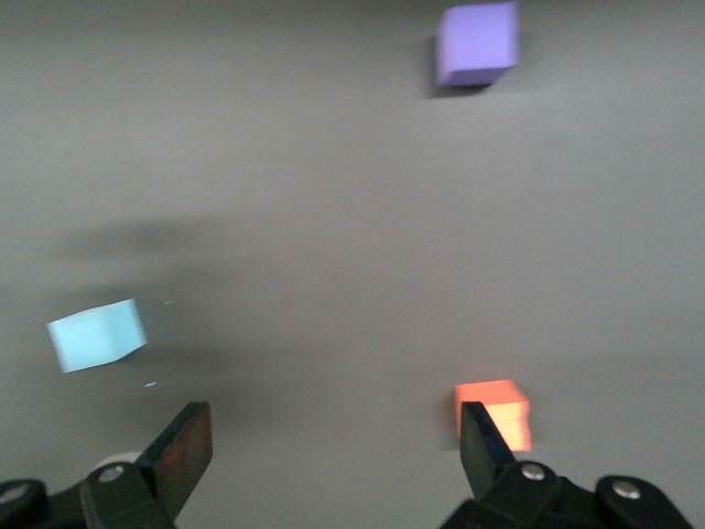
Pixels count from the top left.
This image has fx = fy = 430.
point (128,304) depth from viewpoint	52.5 cm
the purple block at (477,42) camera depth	42.6 cm
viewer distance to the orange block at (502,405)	46.9 cm
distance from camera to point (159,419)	54.6 cm
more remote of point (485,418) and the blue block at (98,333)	the blue block at (98,333)
